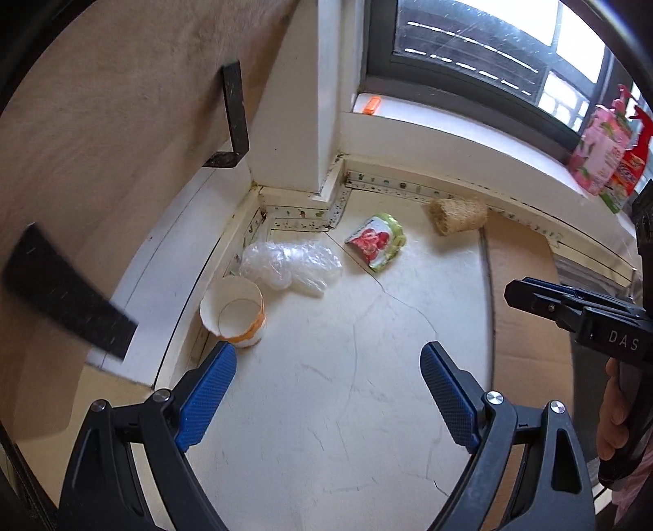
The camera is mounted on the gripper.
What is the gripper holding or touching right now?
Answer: The gripper isn't holding anything; its jaws are open and empty.
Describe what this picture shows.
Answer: A gripper with blue pads is open over a pale, marble-patterned surface by a window, with a paper cup, a clear plastic bag, a green and red packet and a tan cylinder on it, and two spray bottles on the windowsill.
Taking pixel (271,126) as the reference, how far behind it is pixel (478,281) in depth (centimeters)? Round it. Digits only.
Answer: 5
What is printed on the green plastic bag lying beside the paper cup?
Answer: The plastic bag beside the cup is clear, not green, and no print can be made out on it.
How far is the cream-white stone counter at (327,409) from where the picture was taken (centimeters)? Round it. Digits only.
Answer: 21
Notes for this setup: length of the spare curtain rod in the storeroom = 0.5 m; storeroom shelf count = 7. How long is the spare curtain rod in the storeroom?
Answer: 0.5 m
